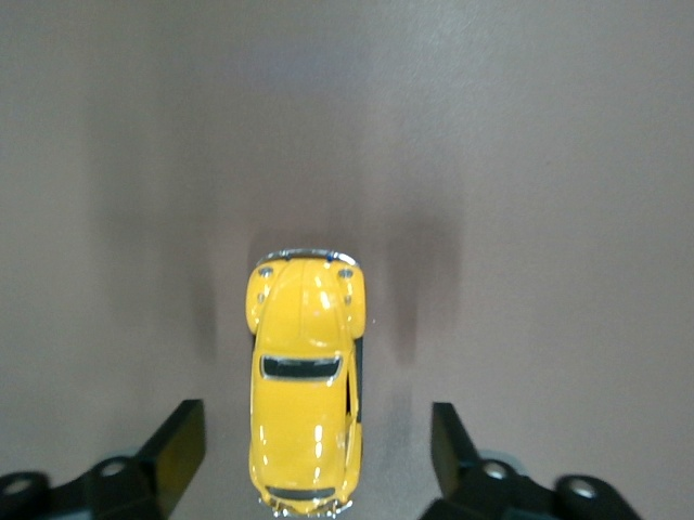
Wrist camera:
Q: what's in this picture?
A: a shiny yellow toy car sits on a plain grey surface, with two black gripper fingers reaching in from the bottom corners.
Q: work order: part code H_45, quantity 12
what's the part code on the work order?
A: the part code is H_45.
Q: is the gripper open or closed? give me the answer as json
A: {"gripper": "open"}
Q: How far from the camera would you say the point at x=569, y=408 is? I need it in metres. Digits only.
A: 0.177
Q: Which object has the greater depth, the point at x=365, y=199 or the car at x=305, y=381?
A: point at x=365, y=199
